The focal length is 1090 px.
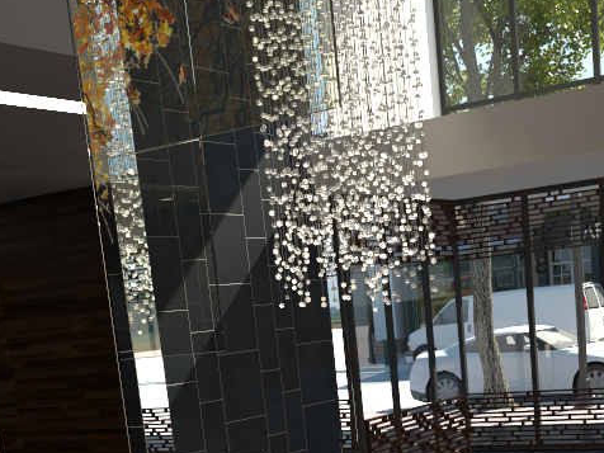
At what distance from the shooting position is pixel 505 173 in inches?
406

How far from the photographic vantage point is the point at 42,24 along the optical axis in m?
2.03

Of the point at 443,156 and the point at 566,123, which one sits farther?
the point at 443,156

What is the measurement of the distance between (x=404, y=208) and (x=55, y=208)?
9717 mm

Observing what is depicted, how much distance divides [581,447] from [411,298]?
2.46m

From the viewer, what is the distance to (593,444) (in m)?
11.5

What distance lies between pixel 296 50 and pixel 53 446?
139 cm

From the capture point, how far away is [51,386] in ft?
6.24

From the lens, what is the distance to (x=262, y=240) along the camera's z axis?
9.73m

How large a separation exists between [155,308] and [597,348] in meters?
9.16

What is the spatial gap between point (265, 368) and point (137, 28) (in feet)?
21.4

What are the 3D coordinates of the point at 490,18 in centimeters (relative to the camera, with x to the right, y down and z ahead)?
(198, -209, 1242)

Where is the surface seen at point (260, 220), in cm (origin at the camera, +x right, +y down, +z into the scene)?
(-35, -4, 975)

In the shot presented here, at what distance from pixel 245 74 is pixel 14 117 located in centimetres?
116

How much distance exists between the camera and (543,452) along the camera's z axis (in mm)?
11744

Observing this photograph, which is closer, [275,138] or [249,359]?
[249,359]

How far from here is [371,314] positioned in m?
11.0

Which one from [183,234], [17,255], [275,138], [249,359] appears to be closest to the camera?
[17,255]

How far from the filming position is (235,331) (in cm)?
926

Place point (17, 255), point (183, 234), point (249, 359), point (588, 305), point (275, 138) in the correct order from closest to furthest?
point (17, 255) < point (183, 234) < point (249, 359) < point (275, 138) < point (588, 305)

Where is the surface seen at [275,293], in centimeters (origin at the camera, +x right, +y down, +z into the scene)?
(-23, 58, 979)

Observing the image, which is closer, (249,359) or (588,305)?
(249,359)

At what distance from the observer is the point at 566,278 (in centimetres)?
1183
